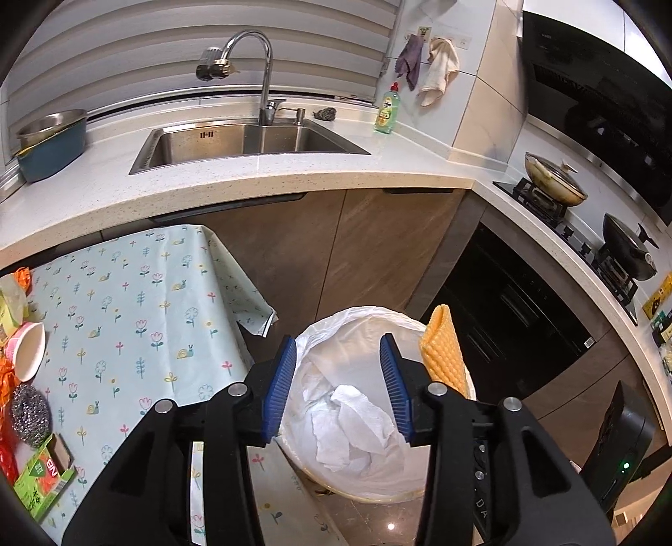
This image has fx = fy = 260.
Q1. What's the distance from my viewpoint to the surface at [138, 245]? Tell me briefly.
A1. 32.0cm or so.

Q2. Between the white bag near [403, 483] and the surface at [385, 129], what's closest to the camera? Tell me briefly.
A2. Looks like the white bag near [403, 483].

Q3. i need the depth for the sink near [248, 141]
Tell me briefly.
A3. Roughly 76.5cm from the viewpoint.

Q4. Range to the counter near [252, 181]? Tell me briefly.
A4. 40.4cm from the camera.

